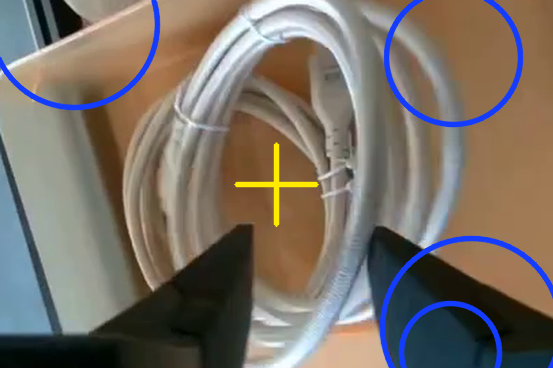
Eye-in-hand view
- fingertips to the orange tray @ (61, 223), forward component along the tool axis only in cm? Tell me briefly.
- Looks like 12.3 centimeters.
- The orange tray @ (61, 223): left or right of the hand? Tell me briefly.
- Pretty sure it's left.
